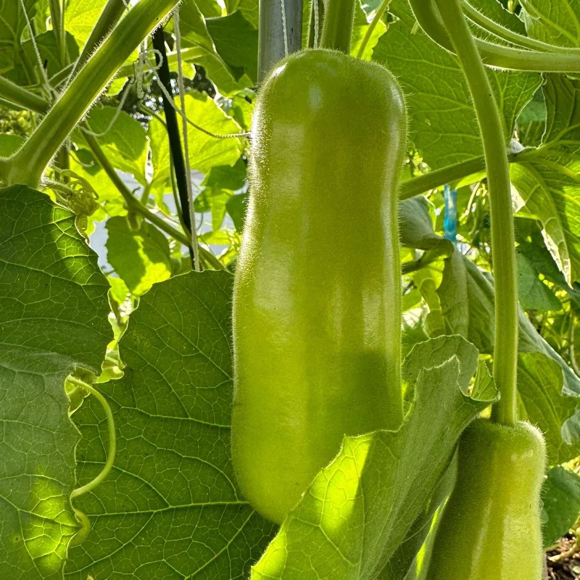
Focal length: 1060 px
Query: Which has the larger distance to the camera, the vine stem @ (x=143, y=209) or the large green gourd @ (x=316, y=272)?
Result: the vine stem
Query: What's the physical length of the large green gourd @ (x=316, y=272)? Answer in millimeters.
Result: 203 millimeters
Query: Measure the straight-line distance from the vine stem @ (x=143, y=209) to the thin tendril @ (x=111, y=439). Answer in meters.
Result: 0.380 meters
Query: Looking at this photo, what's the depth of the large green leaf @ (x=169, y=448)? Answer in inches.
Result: 21.7 inches
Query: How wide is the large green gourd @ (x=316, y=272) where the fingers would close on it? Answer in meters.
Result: 0.070 meters
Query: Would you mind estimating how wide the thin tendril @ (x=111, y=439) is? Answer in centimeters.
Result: 0.3 centimeters
